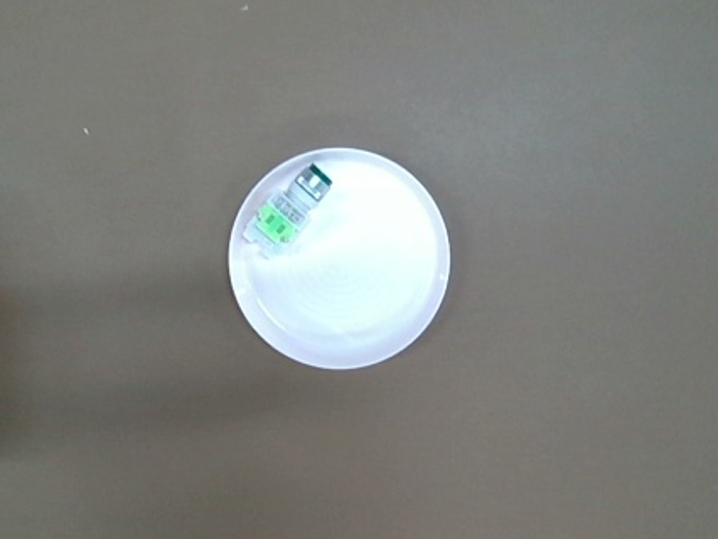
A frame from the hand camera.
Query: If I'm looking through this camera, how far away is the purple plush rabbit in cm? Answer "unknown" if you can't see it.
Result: unknown
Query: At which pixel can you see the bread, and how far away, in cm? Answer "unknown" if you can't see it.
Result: unknown
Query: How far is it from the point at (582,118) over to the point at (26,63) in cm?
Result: 46.4
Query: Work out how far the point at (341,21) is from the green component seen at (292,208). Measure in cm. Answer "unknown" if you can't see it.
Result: 15.8
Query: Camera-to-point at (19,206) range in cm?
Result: 55.8
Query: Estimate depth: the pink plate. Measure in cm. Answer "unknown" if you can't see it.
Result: 56.6
